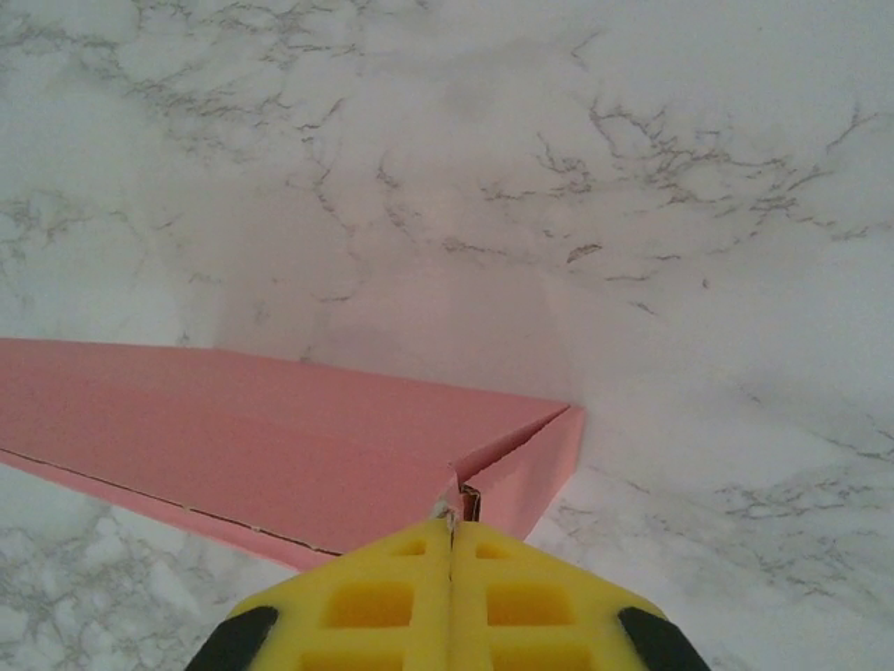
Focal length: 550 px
How far do the fingertips need to slide left or right to match up with the cardboard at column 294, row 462? Reply in plain English. Answer: Laterally, the cardboard lies away from the gripper tips by 3.5 centimeters left.
What forward distance along the tool axis separates the fingertips from the cardboard? Reply in plain English. Answer: Along the tool axis, the cardboard sits beyond the tool tip by 2.9 centimeters.
